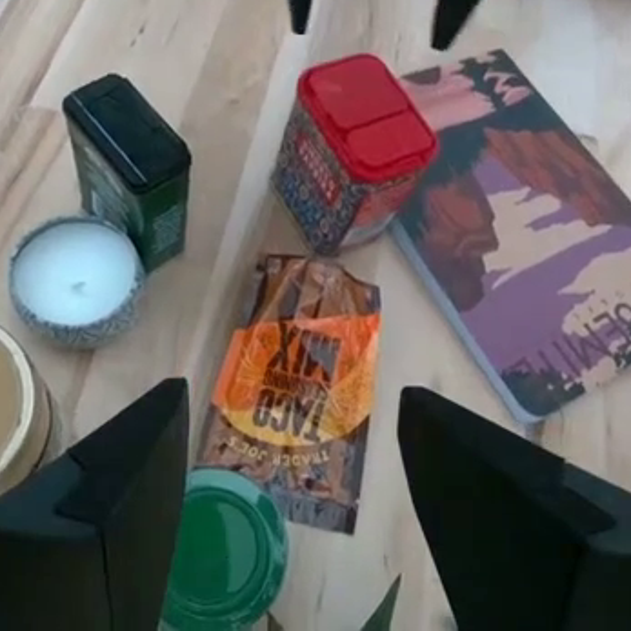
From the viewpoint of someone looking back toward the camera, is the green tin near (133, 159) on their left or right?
Right.

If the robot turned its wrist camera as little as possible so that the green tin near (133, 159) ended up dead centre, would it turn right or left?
Left.

